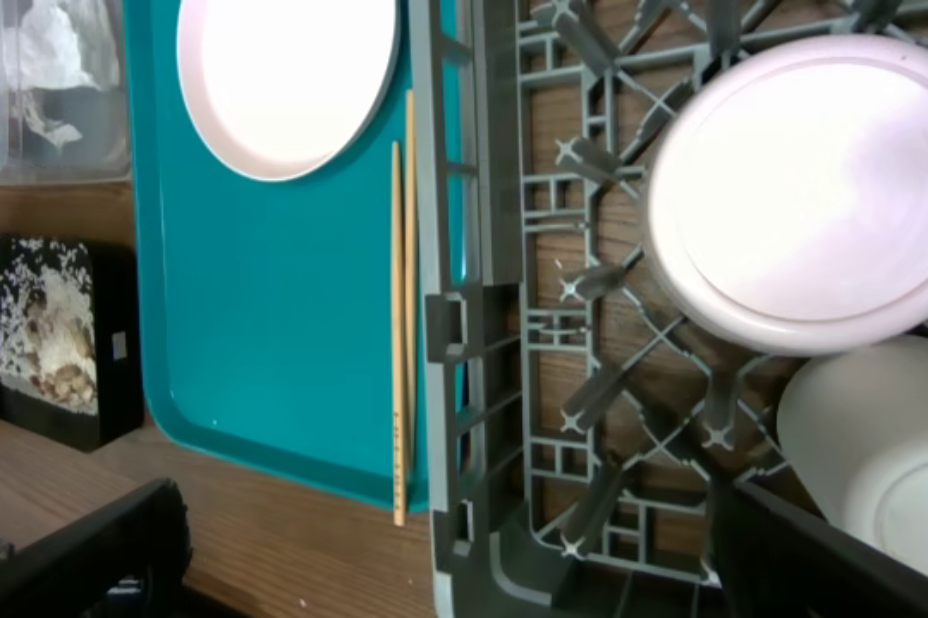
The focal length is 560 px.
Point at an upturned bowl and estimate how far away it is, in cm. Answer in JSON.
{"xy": [824, 172], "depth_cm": 17.0}
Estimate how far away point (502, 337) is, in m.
0.293
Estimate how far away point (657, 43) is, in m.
0.268
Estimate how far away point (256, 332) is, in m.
0.420
